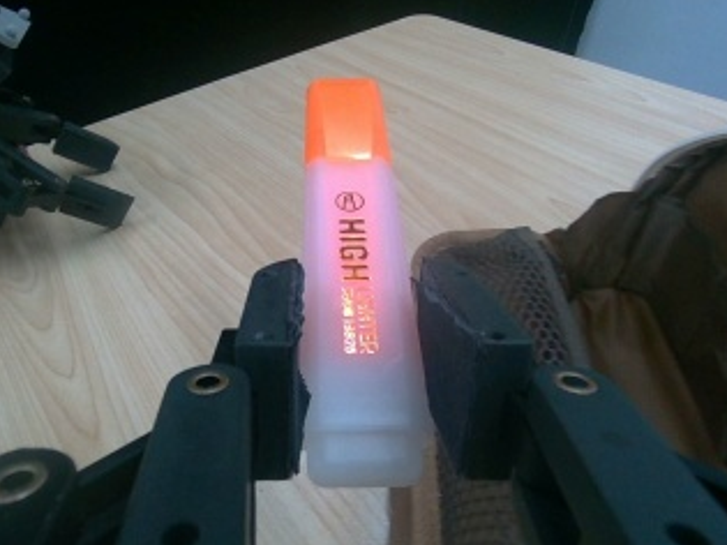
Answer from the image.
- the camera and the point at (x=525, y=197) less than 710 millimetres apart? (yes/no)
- yes
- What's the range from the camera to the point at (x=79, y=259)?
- around 292 millimetres
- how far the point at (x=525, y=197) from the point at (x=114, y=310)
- around 258 millimetres
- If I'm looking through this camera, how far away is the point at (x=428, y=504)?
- around 153 millimetres
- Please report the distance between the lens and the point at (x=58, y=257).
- around 294 millimetres
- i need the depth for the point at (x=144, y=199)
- around 338 millimetres
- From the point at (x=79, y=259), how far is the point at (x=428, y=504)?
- around 250 millimetres
